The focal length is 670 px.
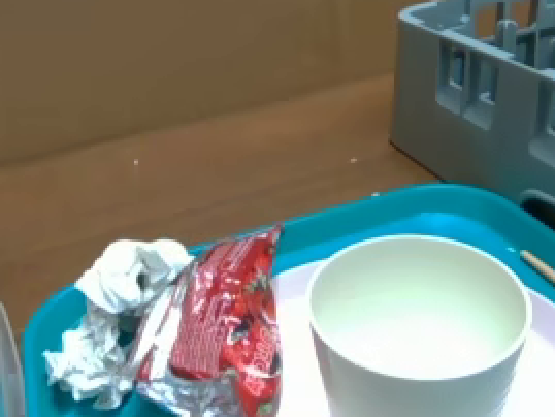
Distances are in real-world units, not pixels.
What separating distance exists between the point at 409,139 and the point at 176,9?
0.768ft

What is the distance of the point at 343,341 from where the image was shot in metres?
0.254

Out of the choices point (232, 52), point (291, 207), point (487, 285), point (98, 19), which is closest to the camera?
point (487, 285)

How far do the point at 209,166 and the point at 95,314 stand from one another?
241 millimetres

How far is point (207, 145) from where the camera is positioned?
0.584 metres

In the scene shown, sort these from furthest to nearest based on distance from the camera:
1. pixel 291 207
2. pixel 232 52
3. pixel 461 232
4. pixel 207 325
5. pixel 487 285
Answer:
pixel 232 52, pixel 291 207, pixel 461 232, pixel 207 325, pixel 487 285

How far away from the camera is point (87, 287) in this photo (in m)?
0.328

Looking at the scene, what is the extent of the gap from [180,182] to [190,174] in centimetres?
1.4

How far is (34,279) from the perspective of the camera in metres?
0.428

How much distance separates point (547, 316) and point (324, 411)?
0.383 feet

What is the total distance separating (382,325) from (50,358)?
0.553 ft

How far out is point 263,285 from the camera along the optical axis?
33.0 centimetres

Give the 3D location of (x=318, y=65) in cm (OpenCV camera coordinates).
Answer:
(3.9, -14.0, 66.4)

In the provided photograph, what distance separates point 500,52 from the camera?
416mm

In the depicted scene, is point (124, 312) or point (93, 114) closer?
point (124, 312)

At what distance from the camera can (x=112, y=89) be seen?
0.596 m

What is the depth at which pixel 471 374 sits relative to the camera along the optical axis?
0.207 m

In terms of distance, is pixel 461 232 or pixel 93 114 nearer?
pixel 461 232

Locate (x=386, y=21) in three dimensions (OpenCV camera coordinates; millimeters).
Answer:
(106, -184, 672)

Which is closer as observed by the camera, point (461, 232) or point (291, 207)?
point (461, 232)

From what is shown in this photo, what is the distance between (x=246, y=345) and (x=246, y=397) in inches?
1.01

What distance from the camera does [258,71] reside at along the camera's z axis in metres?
0.642

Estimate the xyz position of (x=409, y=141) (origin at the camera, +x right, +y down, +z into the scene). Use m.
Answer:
(0.101, -0.052, 0.527)
